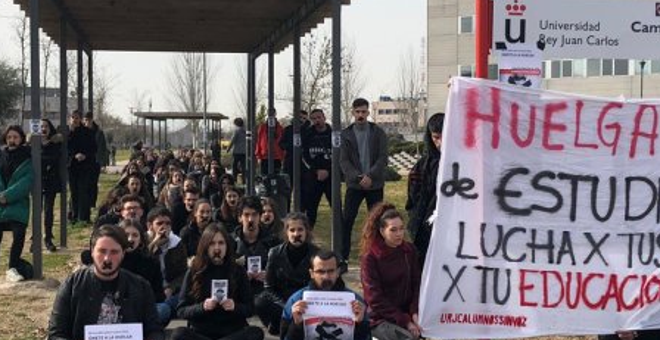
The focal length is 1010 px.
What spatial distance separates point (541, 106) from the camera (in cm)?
729

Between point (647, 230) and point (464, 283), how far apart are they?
1476 mm

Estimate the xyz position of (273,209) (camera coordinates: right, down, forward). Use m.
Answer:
(-0.56, 0.40, 10.09)

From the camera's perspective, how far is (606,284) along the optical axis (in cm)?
736

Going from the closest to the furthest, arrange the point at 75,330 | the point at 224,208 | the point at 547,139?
the point at 75,330 → the point at 547,139 → the point at 224,208

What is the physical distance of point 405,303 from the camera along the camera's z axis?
24.7ft

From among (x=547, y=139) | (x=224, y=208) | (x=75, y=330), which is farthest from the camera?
(x=224, y=208)

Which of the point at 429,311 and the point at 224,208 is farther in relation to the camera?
the point at 224,208

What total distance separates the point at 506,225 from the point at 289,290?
2.04 metres

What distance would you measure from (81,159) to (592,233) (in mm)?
10208

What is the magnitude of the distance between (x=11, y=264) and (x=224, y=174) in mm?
5275

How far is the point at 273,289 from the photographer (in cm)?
837

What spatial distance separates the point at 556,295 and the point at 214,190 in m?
8.04

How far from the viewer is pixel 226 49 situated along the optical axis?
2011 centimetres

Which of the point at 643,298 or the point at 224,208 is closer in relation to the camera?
the point at 643,298

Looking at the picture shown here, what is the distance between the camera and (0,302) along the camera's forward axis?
9.97 m

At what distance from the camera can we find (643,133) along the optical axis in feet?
24.5

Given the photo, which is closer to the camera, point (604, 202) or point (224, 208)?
point (604, 202)

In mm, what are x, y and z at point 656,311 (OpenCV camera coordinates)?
(2433, 1055, 7444)

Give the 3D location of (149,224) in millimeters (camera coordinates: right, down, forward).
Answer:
(-1580, 478, 8900)

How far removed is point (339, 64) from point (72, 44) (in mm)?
8548

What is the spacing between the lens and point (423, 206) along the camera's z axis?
8.23 m

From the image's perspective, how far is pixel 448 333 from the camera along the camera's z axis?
23.5 ft
